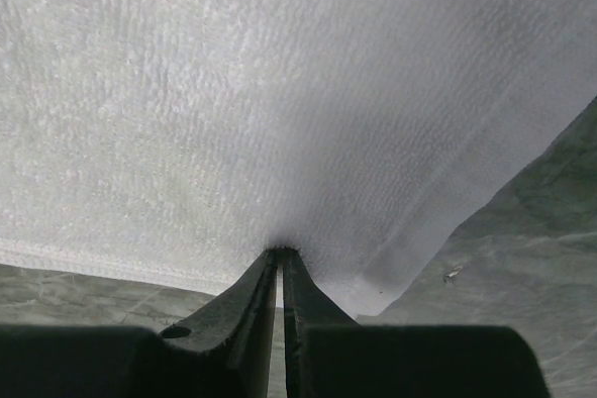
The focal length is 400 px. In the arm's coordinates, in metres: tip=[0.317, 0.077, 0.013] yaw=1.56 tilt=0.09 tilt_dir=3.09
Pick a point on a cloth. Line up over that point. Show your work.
Cloth: pixel (168, 124)
Going straight down, the gripper lands at: (279, 258)
Offset right in the picture ≈ -0.028 m
Offset up in the picture ≈ 0.061 m
Picture right, in the arm's axes = (cos(yaw), sin(yaw)) = (cos(1.56), sin(1.56)) = (0.011, 1.000)
Picture up, in the arm's axes = (-sin(yaw), cos(yaw)) = (-1.000, 0.011)
Move = offset right × picture right + offset up × picture up = -0.028 × (0.011, 1.000) + 0.061 × (-1.000, 0.011) = (-0.061, -0.027) m
Target = tip + move = (0.317, 0.077) + (-0.061, -0.027) = (0.256, 0.050) m
Length of the move = √((-0.061)² + (-0.027)²) = 0.067 m
Lined up to begin with (within 0.02 m)? 0.067 ≥ 0.02, so no
